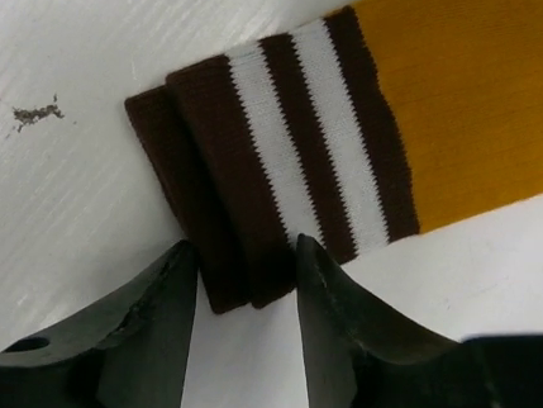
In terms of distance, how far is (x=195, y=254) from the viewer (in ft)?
0.476

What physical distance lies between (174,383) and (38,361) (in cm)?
5.7

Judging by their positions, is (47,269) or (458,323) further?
(458,323)

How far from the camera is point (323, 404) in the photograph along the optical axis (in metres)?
0.088

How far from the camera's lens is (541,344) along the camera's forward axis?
0.034 m

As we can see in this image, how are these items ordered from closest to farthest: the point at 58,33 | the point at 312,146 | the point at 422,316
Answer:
1. the point at 58,33
2. the point at 312,146
3. the point at 422,316

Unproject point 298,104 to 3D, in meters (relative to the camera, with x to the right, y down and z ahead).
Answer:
(0.008, -0.030, 0.149)

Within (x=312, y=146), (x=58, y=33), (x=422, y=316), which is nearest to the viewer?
(x=58, y=33)

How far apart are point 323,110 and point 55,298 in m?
0.096

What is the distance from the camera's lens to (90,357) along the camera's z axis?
0.066m

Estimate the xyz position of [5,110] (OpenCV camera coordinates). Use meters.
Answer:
(-0.071, -0.025, 0.131)

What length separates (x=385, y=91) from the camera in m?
0.154

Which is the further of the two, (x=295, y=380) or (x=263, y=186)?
(x=295, y=380)

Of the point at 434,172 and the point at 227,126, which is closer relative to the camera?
the point at 227,126

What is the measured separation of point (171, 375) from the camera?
0.363 ft

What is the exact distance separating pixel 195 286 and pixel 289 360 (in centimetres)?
4.5

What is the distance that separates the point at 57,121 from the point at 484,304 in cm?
15.6

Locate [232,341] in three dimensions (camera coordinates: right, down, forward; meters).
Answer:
(-0.013, 0.044, 0.161)

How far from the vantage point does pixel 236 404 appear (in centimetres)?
16.6

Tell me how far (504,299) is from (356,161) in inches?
3.18

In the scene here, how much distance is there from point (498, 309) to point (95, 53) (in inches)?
6.36

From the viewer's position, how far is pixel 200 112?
5.49 inches

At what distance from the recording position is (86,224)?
142 millimetres
